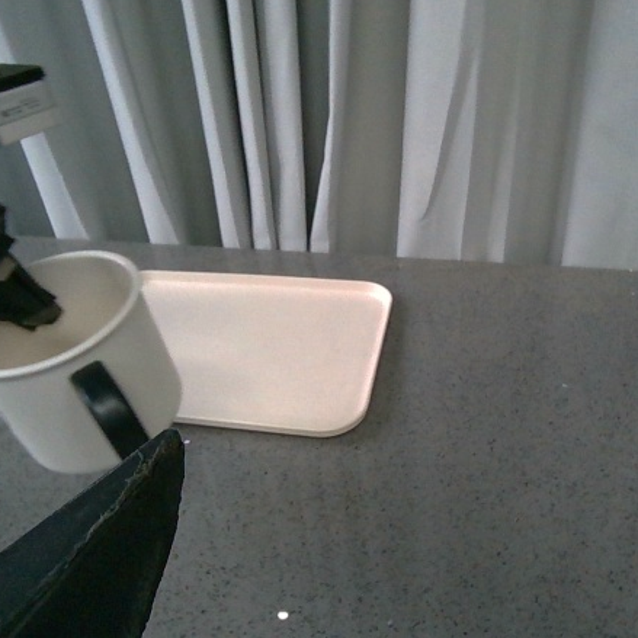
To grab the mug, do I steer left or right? left
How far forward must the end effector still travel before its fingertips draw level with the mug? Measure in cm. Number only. 15.2
